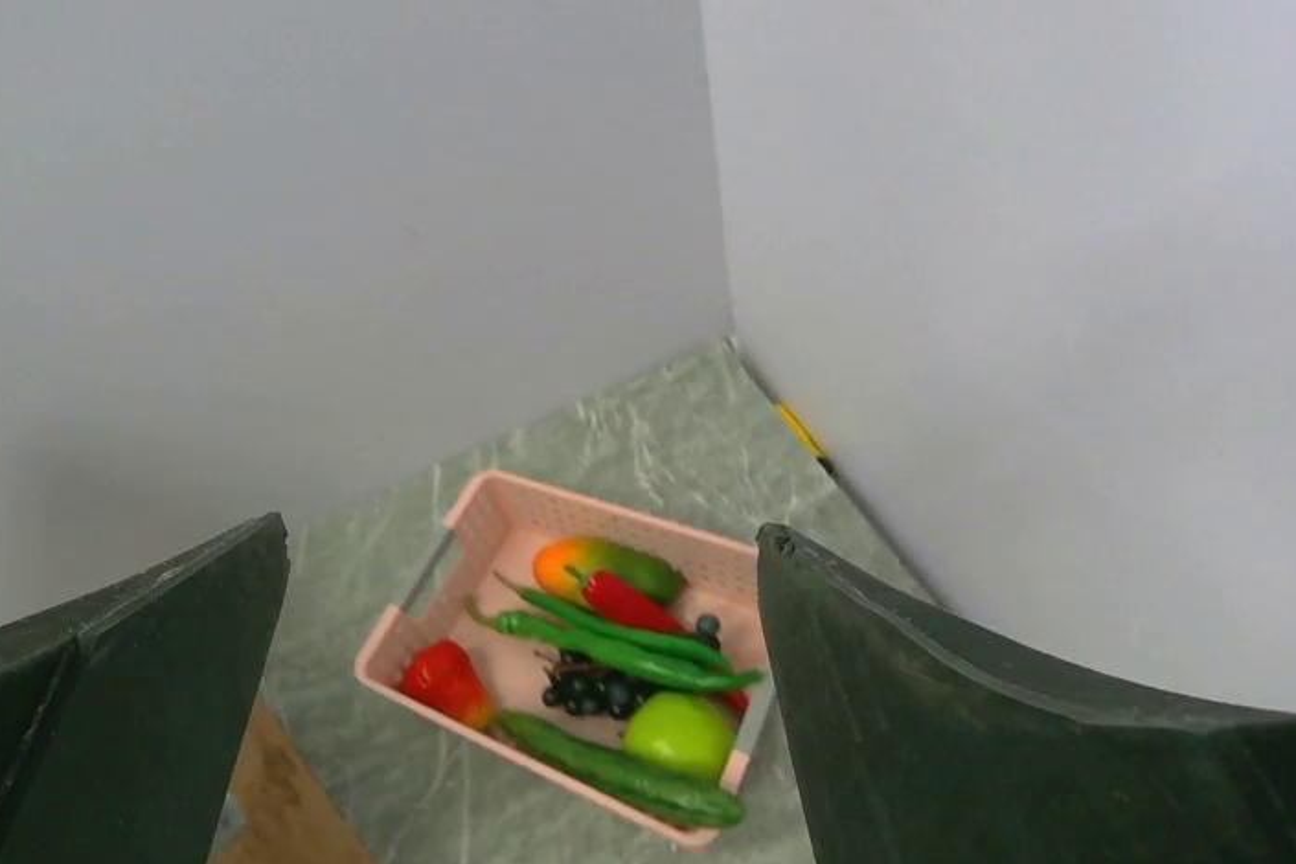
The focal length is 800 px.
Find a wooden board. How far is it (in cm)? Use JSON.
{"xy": [295, 844], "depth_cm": 61.2}
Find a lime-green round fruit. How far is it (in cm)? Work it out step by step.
Position in the image: (679, 736)
Endpoints: (632, 715), (730, 748)
Size in pixels = sqrt((730 - 632)**2 + (748 - 715)**2) = 103 px
Physical size ~ 6.7 cm
Distance = focal length * physical size / size in pixels = 800 * 6.7 / 103 = 52.0 cm
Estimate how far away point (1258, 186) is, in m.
0.263
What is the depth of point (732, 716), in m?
0.563
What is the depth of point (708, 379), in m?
0.820
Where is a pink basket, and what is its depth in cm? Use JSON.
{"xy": [511, 513], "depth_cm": 73.1}
